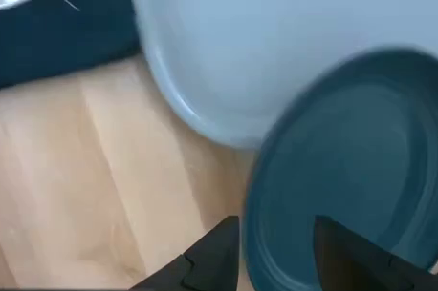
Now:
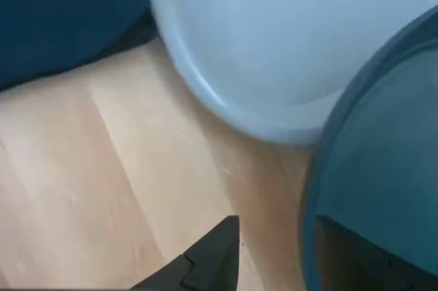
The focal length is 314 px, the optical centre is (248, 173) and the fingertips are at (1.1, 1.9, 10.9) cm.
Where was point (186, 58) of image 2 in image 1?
[165, 75]
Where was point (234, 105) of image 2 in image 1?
[201, 115]
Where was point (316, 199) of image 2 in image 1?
[259, 193]
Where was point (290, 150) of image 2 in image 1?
[244, 152]
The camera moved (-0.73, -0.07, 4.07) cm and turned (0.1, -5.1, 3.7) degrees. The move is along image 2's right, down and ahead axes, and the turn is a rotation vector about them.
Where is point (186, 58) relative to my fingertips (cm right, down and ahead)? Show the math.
In image 1: (165, 75)
Lens distortion: small
With the camera's turn undone = (165, 75) rotated by (-0.1, 5.1, -3.7) degrees = (188, 82)
Disparity in y = 82 - 58 = 24 px
Pixels from centre = 82 - 173 = -91 px
Depth = (focal length * move down - pixels from centre * move ahead) / disparity = (314 * (-0.07) - (-91) * 4.07) / 24 = (-21.98 - (-370.37)) / 24 = 348.39 / 24 = 14.5 cm
Right of the camera = (x - centre x) * depth / focal length = (186 - 248) * 14.5 / 314 = -2.9 cm
Down from the camera = (y - centre y) * depth / focal length = (58 - 173) * 14.5 / 314 = -5.3 cm
From the fingertips = (right, down, depth) - fingertips = (-2.9, -5.3, 14.5) - (1.1, 1.9, 10.9) = (-4.0, -7.2, 3.6) cm
Between the fingers? no
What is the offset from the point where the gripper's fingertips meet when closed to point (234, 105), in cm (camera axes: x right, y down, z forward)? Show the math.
In image 1: (201, 115)
Lens distortion: small
With the camera's turn undone = (201, 115) rotated by (-0.1, 5.1, -3.7) degrees = (226, 118)
Disparity in y = 118 - 105 = 13 px
Pixels from centre = 118 - 173 = -55 px
Depth = (focal length * move down - pixels from centre * move ahead) / disparity = (314 * (-0.07) - (-55) * 4.07) / 13 = (-21.98 - (-223.85)) / 13 = 201.87 / 13 = 15.5 cm
Right of the camera = (x - centre x) * depth / focal length = (234 - 248) * 15.5 / 314 = -0.7 cm
Down from the camera = (y - centre y) * depth / focal length = (105 - 173) * 15.5 / 314 = -3.4 cm
From the fingertips = (right, down, depth) - fingertips = (-0.7, -3.4, 15.5) - (1.1, 1.9, 10.9) = (-1.8, -5.3, 4.6) cm
Between the fingers? no
